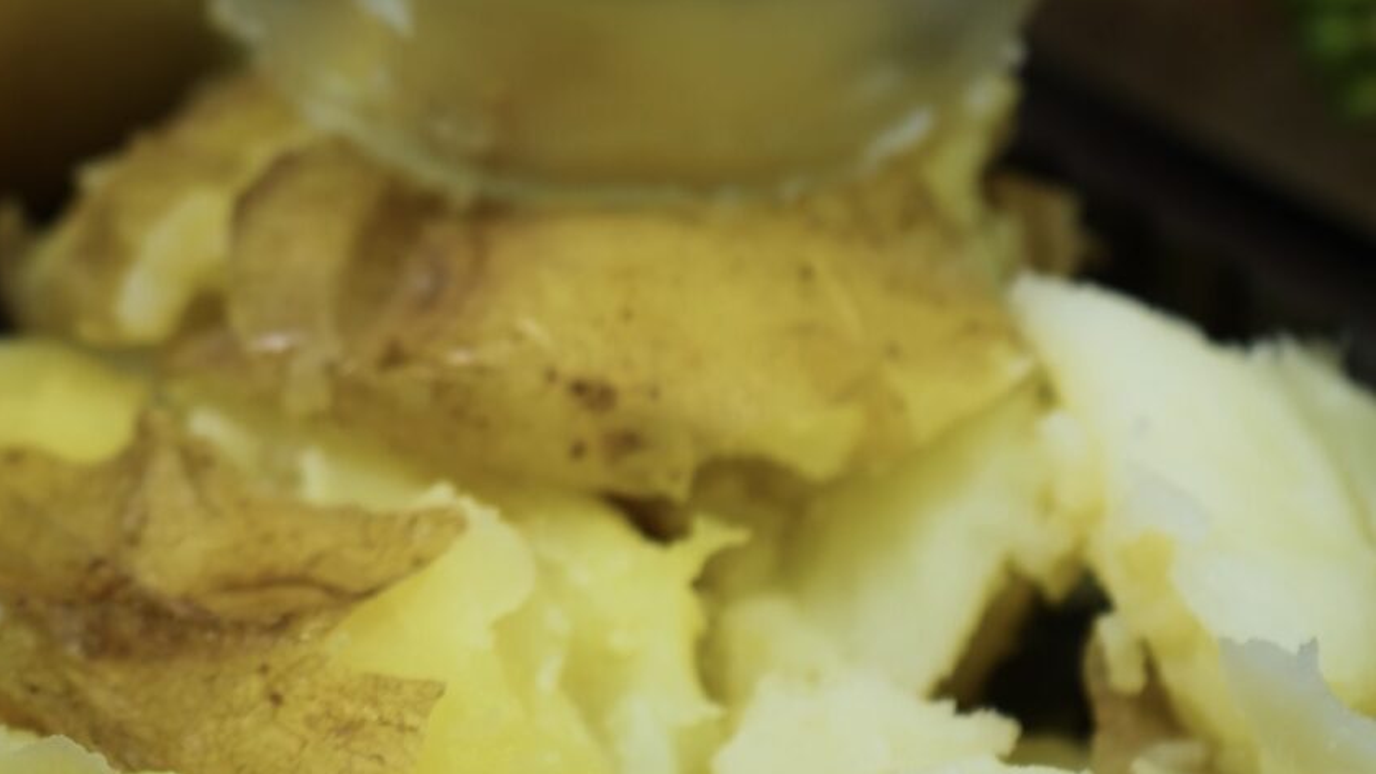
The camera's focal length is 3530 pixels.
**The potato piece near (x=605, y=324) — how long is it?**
6.3 centimetres.

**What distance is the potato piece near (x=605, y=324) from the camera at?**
26.4 centimetres.

